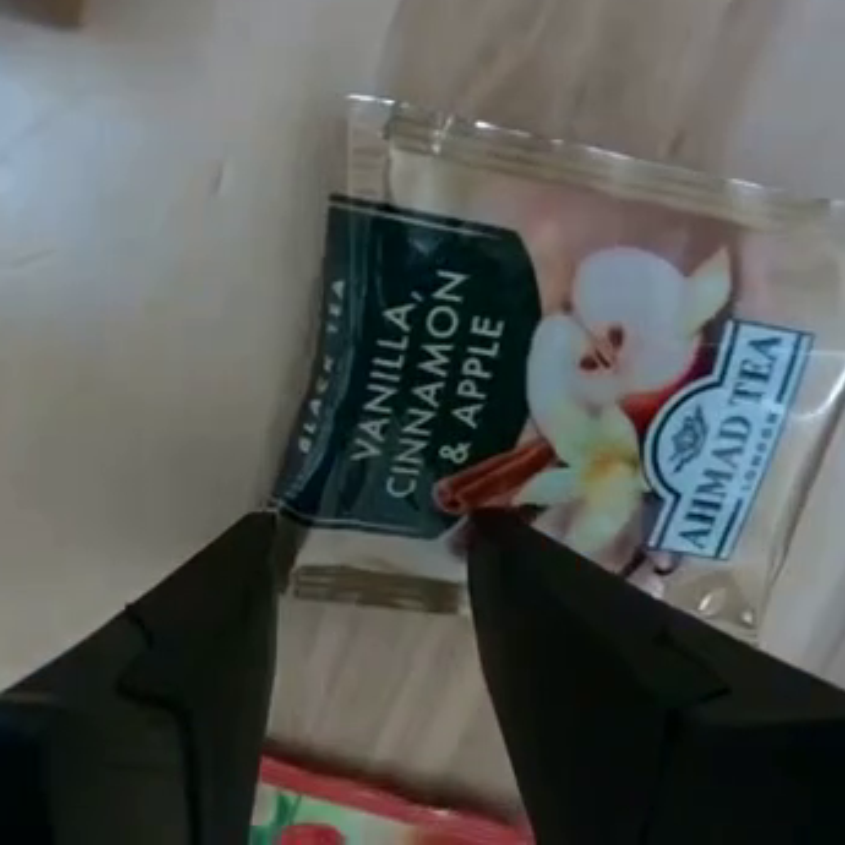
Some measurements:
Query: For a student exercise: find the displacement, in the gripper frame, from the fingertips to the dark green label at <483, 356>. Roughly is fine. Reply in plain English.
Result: Should be 12 millimetres to the right, 28 millimetres up and 1 millimetre back.
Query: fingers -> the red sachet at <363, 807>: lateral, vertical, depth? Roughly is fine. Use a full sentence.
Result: That's 1 millimetre to the left, 45 millimetres down and 2 millimetres back.
